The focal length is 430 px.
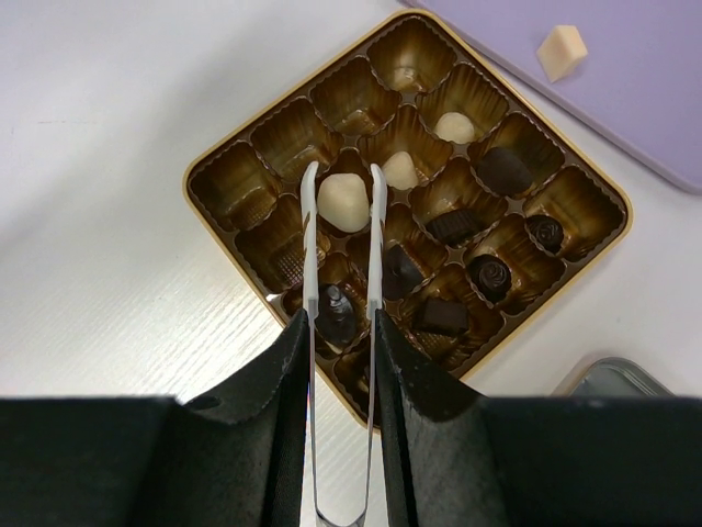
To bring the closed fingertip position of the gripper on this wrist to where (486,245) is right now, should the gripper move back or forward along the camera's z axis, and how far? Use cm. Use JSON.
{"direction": "forward", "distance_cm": 9.7}

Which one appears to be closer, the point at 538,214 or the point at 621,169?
the point at 538,214

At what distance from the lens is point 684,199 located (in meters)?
0.275

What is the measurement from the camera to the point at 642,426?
0.033 m

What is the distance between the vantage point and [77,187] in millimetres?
298

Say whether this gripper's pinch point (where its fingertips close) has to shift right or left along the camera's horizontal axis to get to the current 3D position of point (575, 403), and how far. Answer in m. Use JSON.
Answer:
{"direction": "right", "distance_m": 0.021}

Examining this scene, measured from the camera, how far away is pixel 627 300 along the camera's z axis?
26.2cm

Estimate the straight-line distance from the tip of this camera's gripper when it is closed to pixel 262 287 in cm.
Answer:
8.9

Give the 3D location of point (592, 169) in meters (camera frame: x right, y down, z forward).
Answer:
(0.129, -0.050, 0.225)

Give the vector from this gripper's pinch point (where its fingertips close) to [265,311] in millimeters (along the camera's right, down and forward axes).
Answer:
(-50, 9, 122)

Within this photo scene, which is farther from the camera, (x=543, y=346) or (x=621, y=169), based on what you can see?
(x=621, y=169)

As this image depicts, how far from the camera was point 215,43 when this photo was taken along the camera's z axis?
0.320m

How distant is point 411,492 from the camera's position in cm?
7.2

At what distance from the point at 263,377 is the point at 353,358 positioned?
125mm

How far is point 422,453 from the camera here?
0.200 feet

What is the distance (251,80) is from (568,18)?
0.235 m

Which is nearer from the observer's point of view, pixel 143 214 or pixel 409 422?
pixel 409 422

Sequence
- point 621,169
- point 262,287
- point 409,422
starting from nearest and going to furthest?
1. point 409,422
2. point 262,287
3. point 621,169

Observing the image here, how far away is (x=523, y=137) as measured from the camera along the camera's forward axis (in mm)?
240

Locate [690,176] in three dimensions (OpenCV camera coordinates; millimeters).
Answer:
(222, -57, 275)

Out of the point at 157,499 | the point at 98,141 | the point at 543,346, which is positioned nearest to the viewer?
the point at 157,499

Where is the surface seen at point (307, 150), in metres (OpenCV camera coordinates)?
(-0.026, -0.071, 0.269)

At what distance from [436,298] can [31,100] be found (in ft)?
1.076

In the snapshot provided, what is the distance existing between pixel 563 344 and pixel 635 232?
8.8cm

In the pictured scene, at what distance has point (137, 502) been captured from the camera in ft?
0.109

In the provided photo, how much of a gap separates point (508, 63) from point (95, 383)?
345mm

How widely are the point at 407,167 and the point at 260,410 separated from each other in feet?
0.694
